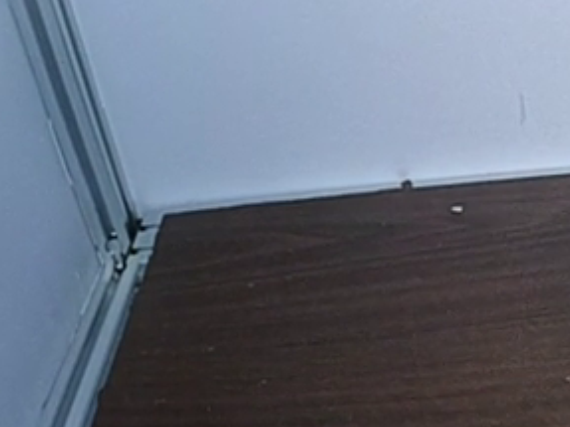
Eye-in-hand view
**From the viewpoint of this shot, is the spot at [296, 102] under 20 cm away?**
No

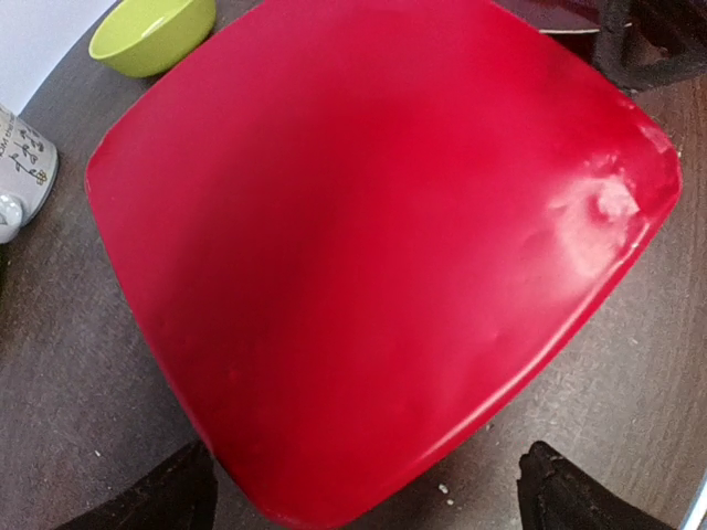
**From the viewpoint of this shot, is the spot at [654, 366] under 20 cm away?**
Yes

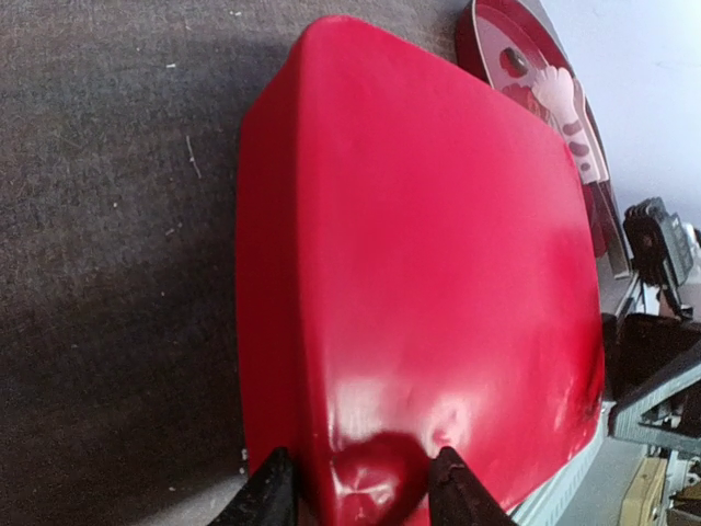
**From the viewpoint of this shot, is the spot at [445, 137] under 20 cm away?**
Yes

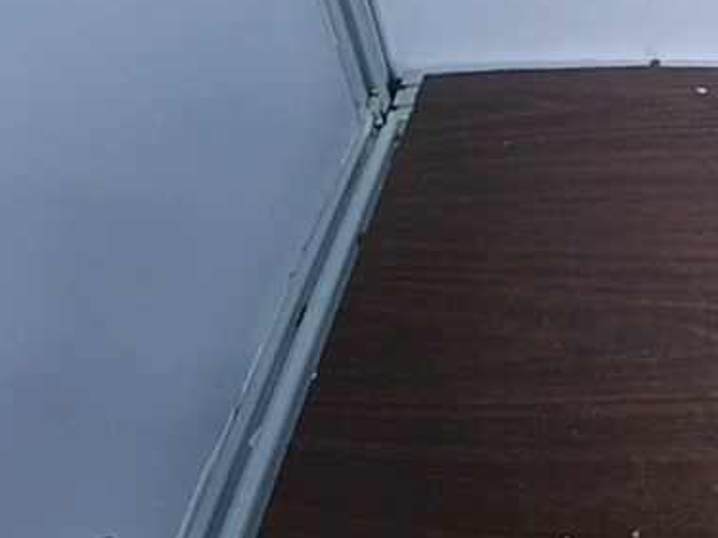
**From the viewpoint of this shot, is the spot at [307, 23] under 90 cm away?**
Yes

